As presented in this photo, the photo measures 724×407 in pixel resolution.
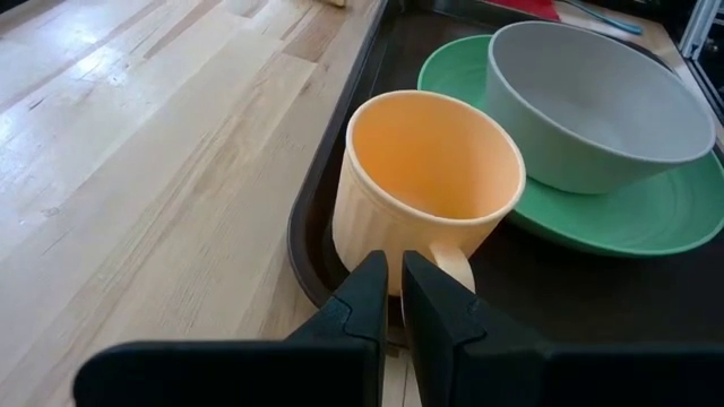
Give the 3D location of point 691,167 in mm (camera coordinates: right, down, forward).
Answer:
(275, -32, 304)

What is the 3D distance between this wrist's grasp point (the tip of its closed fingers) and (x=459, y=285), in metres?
0.03

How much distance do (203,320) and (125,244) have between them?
70mm

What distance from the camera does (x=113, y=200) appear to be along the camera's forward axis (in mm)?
234

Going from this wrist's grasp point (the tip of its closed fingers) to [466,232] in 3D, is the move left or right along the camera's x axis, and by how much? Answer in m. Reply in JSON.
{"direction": "right", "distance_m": 0.033}

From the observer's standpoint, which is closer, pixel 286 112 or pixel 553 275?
pixel 553 275

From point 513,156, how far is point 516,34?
0.617 ft

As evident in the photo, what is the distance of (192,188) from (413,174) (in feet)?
0.49

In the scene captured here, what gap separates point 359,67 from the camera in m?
0.33

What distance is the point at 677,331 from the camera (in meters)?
0.24

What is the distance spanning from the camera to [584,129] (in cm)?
34.3

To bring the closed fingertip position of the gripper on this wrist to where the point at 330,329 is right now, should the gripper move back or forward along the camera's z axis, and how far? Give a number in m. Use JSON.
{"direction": "back", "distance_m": 0.047}

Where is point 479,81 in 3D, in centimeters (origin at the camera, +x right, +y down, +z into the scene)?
(11.3, -12.2, 35.8)

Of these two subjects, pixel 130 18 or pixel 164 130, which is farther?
pixel 130 18

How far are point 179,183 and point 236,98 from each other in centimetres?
10.0

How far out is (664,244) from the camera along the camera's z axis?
256 millimetres

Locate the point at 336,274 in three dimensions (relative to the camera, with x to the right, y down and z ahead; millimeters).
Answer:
(-17, 41, 224)

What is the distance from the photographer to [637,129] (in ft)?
1.03

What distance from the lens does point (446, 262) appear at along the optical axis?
0.15m

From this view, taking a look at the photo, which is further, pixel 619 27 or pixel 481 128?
pixel 619 27

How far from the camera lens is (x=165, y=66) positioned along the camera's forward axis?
1.060 feet

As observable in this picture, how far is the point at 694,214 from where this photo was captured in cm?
27.6

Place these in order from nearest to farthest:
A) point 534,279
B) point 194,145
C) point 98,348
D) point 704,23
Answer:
point 98,348 → point 534,279 → point 194,145 → point 704,23

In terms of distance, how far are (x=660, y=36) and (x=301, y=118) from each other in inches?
23.18

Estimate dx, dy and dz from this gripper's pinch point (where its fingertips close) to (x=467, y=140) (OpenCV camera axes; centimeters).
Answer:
(4.7, -5.5, 9.2)

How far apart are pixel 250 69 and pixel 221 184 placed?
141 mm

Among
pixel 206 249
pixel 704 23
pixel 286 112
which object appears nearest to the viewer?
pixel 206 249
